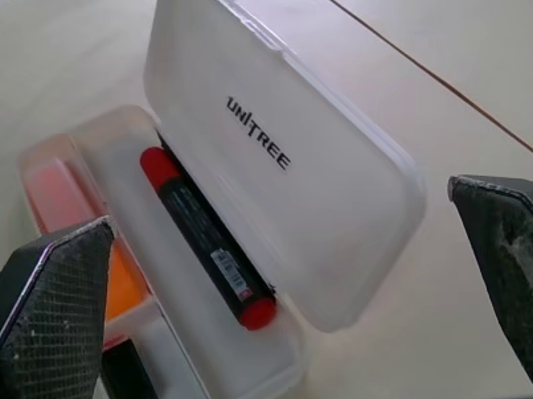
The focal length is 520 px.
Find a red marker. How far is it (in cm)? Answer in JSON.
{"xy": [250, 299], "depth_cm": 23.2}
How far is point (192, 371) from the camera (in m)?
0.225
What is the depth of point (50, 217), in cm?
26.6
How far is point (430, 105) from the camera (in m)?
0.324
